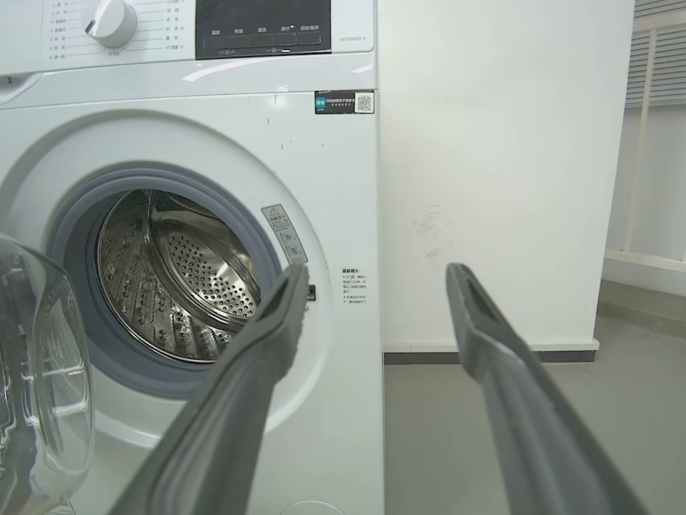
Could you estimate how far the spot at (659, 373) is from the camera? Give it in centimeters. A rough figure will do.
98 centimeters

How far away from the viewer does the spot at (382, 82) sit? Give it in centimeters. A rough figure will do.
91 centimeters

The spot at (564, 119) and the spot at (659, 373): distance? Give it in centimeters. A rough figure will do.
82 centimeters

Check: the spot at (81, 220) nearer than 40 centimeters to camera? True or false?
false

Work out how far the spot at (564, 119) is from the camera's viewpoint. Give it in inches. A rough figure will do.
35 inches

